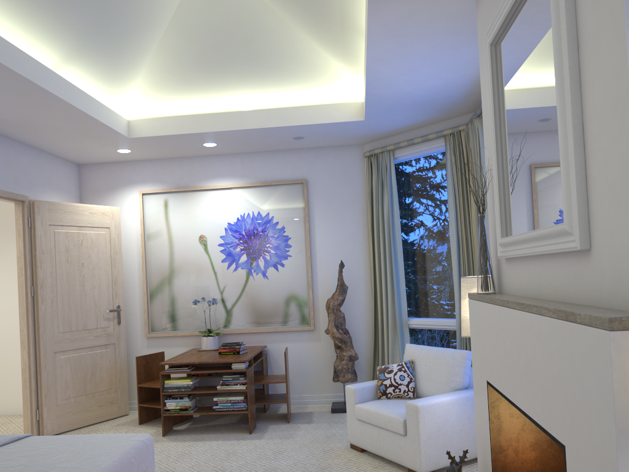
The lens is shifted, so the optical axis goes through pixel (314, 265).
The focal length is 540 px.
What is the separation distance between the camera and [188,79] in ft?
14.4

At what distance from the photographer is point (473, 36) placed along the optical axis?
9.66 ft

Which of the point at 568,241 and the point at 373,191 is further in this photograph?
the point at 373,191

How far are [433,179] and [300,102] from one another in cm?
133

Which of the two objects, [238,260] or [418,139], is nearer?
[418,139]

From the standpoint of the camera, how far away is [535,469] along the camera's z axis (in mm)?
2237

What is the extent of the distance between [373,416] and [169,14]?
3157 mm

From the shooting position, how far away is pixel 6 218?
5.56 m

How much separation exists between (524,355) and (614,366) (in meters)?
0.60

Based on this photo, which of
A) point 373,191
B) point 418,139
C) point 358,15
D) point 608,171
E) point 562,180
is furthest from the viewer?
point 373,191

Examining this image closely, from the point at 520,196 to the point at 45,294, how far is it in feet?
13.4

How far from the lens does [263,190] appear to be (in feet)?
17.5

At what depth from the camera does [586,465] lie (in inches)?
49.7

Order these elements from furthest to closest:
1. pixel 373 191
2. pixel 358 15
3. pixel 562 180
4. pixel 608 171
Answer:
pixel 373 191, pixel 358 15, pixel 562 180, pixel 608 171

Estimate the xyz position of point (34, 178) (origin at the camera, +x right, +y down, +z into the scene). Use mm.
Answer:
(-2437, -753, 4727)

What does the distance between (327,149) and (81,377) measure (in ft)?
10.2

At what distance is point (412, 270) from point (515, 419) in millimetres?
2783

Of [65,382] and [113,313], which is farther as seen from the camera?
[113,313]

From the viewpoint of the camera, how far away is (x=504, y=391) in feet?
6.49

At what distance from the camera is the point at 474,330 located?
246cm

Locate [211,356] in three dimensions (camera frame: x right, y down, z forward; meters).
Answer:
(-0.89, 0.79, 4.71)

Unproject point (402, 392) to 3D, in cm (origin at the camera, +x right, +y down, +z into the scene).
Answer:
(62, 89, 381)

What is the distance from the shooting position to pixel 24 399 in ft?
14.9
